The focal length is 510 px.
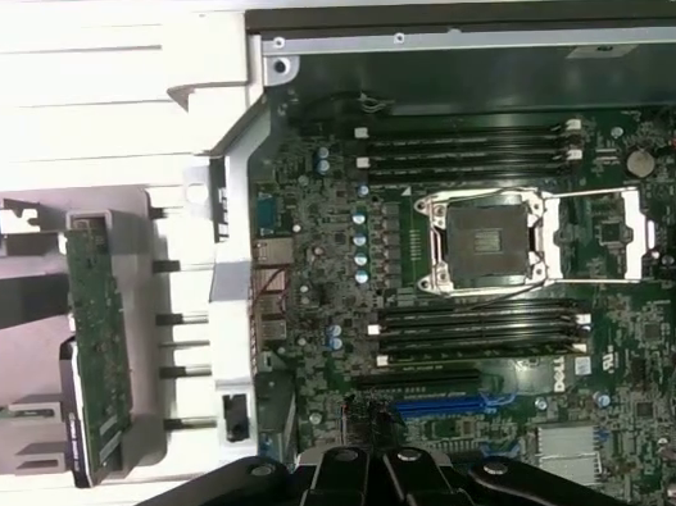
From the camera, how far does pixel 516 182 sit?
35.7 centimetres

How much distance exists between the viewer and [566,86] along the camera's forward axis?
296 millimetres

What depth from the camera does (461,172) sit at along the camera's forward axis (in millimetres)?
357

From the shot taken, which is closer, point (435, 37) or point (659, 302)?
point (435, 37)

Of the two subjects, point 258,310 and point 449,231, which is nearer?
point 258,310

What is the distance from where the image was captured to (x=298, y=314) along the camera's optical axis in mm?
358

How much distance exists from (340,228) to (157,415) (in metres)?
0.20

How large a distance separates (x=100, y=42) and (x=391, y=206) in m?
0.25

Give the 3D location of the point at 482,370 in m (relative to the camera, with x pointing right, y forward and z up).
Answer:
(0.104, 0.360, -0.085)

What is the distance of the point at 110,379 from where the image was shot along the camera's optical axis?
1.080 feet

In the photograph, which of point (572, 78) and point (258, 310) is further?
point (258, 310)

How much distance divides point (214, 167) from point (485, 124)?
21.2 centimetres

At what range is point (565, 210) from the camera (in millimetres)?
357

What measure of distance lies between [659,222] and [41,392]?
1.541 feet

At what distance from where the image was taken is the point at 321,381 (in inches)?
14.16

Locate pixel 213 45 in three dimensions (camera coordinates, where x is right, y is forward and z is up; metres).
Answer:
(-0.051, 0.207, 0.085)

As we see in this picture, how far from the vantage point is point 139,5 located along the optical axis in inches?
14.76
